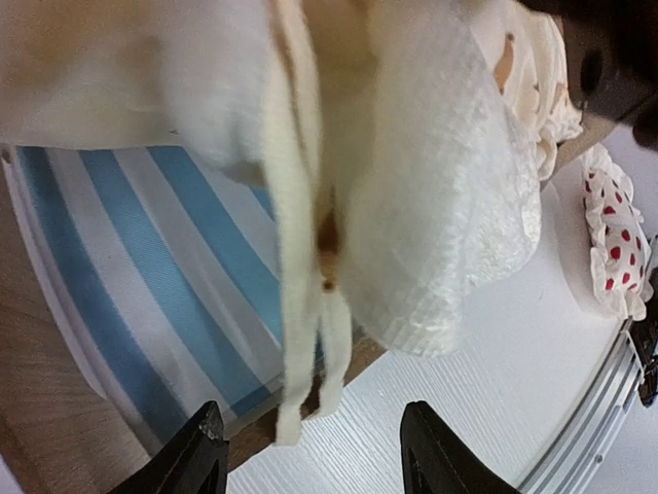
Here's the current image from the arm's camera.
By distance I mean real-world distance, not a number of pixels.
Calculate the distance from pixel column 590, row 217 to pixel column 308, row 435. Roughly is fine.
About 0.42 meters
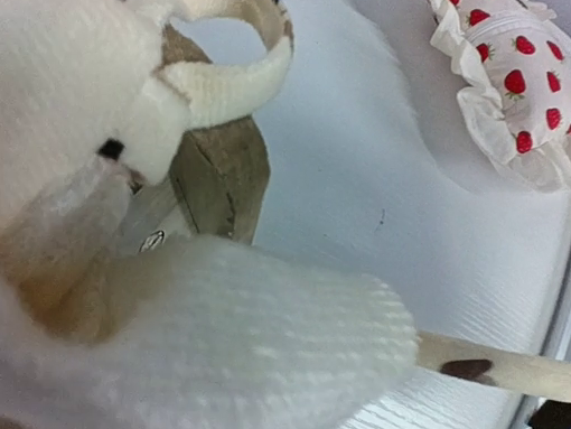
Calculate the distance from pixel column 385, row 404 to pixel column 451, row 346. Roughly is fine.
About 0.11 meters
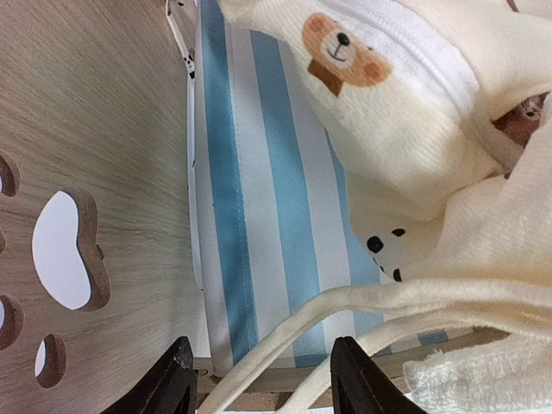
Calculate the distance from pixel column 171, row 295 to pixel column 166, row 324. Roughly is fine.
About 0.02 meters
